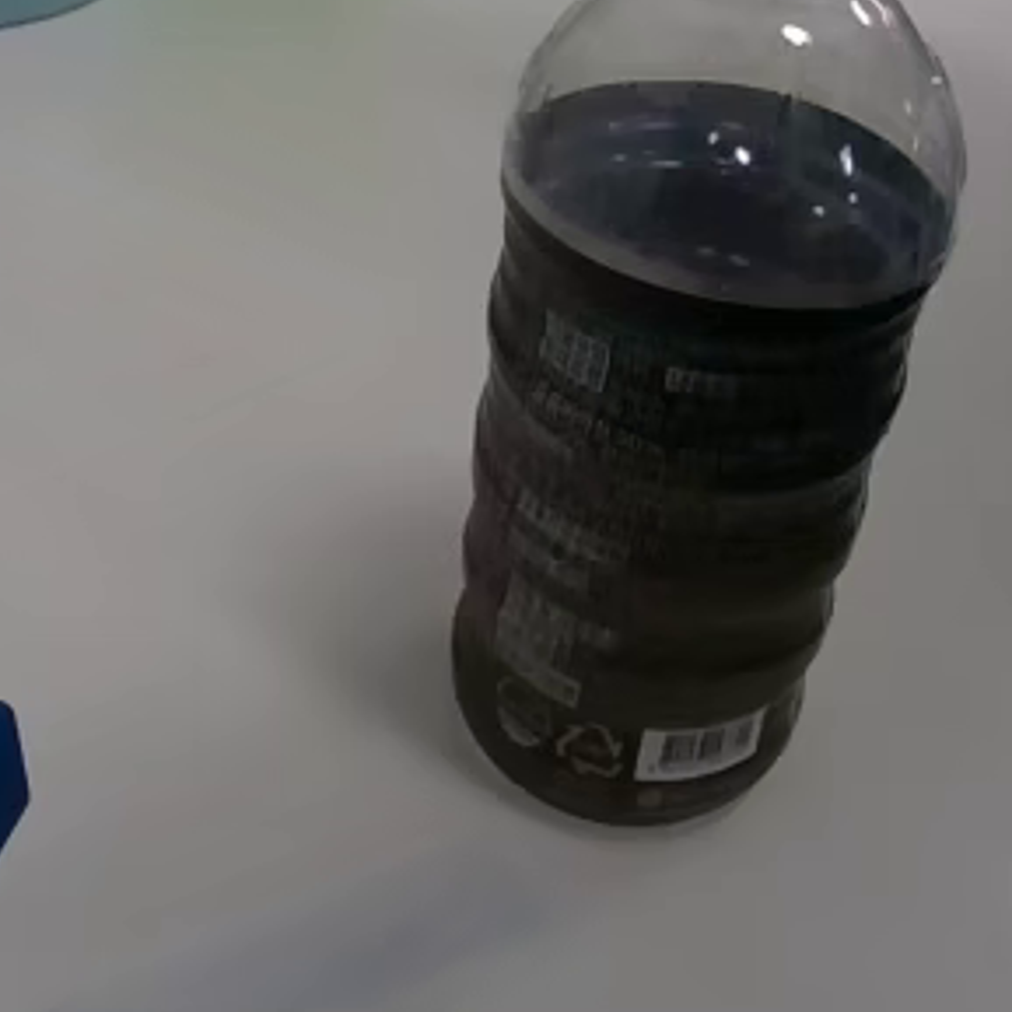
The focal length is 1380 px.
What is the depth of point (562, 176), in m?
0.19
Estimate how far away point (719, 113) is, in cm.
18.4
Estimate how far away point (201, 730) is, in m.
0.26
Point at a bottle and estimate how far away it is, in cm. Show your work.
Location: (716, 369)
Opposite edges: (500, 238), (921, 312)
Size in the image = sqrt((921 - 500)^2 + (312 - 238)^2) = 427 px
Real size: about 6.3 cm
Distance from the camera = focal length * real size / size in the image = 1380 * 6.3 / 427 = 20.4 cm
